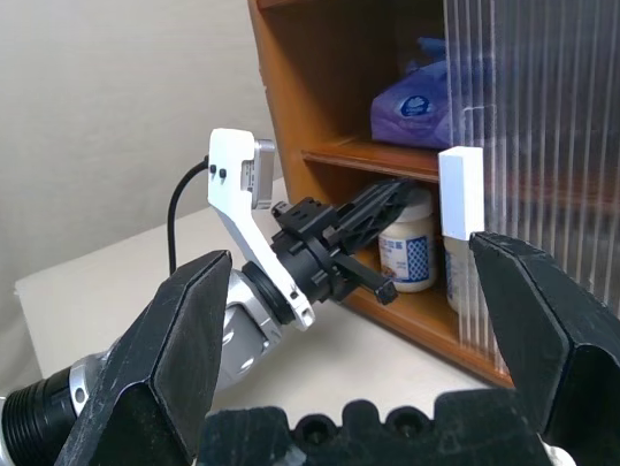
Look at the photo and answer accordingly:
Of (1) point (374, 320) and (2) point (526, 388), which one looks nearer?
(2) point (526, 388)

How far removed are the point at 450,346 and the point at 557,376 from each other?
331mm

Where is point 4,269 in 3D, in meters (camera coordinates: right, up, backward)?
(-0.553, -0.067, -0.788)

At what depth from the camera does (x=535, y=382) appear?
0.079 metres

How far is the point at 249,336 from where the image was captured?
0.270m

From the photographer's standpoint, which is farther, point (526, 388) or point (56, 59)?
point (56, 59)

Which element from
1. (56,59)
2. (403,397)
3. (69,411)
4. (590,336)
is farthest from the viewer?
(56,59)

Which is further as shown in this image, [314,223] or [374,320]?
[374,320]

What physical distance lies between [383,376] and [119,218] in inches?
27.21

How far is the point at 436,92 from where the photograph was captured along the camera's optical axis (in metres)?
0.398

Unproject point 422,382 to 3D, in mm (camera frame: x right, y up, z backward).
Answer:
(89, -119, -362)

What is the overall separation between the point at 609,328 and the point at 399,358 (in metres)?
0.340

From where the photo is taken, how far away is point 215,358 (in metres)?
0.095

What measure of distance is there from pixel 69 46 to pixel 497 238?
872 millimetres

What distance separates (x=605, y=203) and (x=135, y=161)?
0.813m

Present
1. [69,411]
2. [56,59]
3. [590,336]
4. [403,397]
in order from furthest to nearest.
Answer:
1. [56,59]
2. [403,397]
3. [69,411]
4. [590,336]

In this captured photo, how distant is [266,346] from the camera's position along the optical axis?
281 mm

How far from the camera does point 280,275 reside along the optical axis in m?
0.274

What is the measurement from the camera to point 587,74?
0.771ft

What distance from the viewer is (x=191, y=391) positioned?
80 mm

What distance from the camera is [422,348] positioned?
408 millimetres

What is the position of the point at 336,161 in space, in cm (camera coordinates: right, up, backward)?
(2.6, 7.1, -45.2)

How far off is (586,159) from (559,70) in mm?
51
